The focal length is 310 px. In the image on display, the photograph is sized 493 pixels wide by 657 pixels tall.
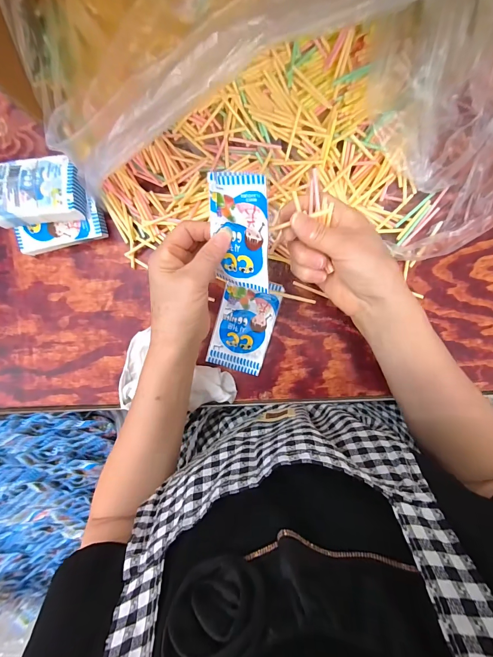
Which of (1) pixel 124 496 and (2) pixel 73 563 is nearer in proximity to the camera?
(2) pixel 73 563

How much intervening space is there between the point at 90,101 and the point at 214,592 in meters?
0.400

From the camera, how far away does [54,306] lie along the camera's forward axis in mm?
400

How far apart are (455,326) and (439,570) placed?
29.0 cm

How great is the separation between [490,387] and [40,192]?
57.7 cm

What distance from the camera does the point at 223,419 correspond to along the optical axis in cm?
40.8

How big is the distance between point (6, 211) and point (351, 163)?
39.7 centimetres

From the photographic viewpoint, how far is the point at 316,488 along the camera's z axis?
0.734 ft

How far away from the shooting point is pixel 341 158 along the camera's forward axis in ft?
1.134

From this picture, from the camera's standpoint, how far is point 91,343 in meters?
0.401

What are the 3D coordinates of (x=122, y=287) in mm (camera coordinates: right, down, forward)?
(-160, -54, 393)

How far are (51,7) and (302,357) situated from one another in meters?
0.435

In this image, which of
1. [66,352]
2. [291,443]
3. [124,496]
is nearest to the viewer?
[291,443]

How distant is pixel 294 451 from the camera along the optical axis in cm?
20.5

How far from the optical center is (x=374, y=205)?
355 mm

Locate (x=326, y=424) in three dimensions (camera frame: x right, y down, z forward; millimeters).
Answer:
(77, 92, 296)

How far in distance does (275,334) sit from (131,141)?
251 millimetres

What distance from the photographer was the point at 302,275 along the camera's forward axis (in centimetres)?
29.4

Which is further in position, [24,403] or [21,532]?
[21,532]

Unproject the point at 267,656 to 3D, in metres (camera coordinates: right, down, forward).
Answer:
(0.010, 0.151, 0.143)

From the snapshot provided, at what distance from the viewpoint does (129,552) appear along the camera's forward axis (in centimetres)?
21.4

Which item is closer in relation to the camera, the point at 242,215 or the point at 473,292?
the point at 242,215

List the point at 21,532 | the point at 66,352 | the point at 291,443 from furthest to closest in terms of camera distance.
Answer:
the point at 21,532, the point at 66,352, the point at 291,443
